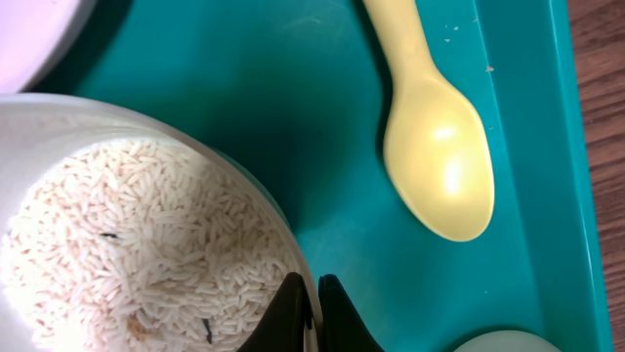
Measured point to point, the teal tray at (292, 98) and the white bowl at (49, 123) are 7.1 cm apart.
Judging by eye, the white bowl at (49, 123) is 9.1 cm from the camera.
The image puts point (522, 46) at a depth of 9.5 cm.
